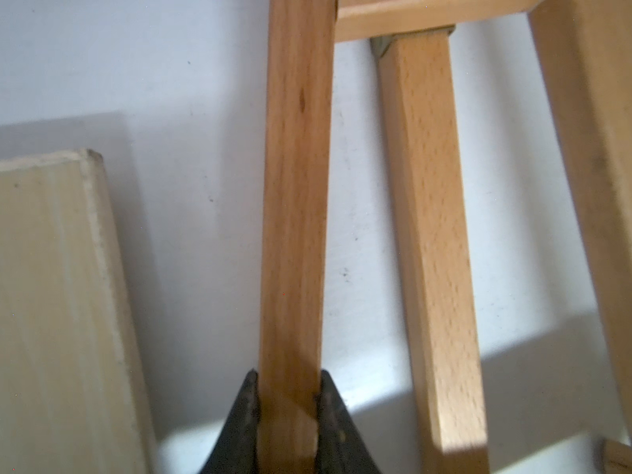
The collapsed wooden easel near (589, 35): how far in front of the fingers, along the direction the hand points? 1.7 in.
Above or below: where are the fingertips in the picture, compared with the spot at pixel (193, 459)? Above.
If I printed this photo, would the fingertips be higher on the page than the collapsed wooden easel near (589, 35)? No.
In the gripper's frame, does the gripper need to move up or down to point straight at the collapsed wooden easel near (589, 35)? Up.
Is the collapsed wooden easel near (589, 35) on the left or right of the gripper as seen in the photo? Right.
